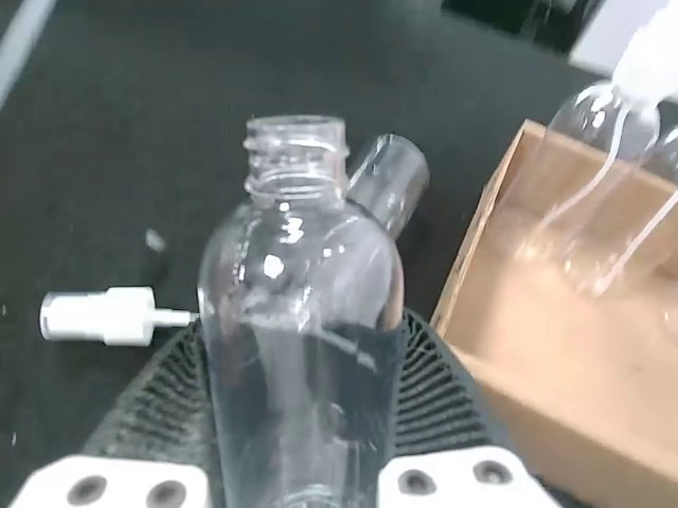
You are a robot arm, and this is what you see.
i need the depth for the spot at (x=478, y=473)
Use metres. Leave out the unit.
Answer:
0.099
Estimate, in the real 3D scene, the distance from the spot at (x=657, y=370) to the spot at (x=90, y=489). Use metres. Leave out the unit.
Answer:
0.237
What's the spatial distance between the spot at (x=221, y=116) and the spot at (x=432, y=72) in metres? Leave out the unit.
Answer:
0.139
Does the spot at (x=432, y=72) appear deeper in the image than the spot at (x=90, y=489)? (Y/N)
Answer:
Y
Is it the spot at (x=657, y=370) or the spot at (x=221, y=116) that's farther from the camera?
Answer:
spot at (x=221, y=116)
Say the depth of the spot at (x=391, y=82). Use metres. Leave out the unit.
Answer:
0.305
